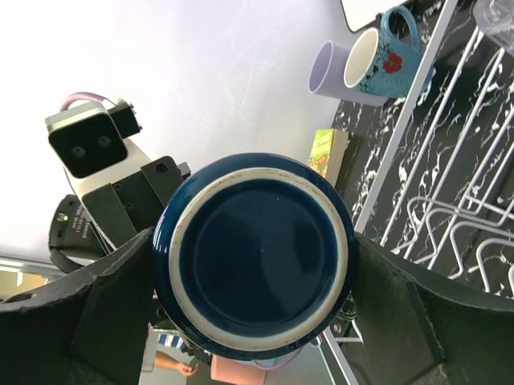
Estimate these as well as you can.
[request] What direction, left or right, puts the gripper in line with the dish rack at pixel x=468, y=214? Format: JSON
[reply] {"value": "right"}
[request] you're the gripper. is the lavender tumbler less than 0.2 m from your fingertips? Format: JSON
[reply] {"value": false}
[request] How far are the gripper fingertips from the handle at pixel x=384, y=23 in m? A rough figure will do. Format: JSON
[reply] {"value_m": 0.41}
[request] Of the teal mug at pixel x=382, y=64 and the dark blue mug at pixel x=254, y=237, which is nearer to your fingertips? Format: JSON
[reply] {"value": "dark blue mug"}
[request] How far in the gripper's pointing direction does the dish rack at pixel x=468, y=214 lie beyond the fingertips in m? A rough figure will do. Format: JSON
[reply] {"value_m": 0.12}
